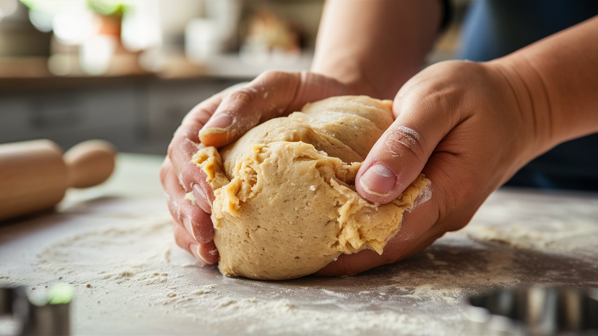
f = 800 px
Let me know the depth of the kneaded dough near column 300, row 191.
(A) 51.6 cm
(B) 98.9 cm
(A) 51.6 cm
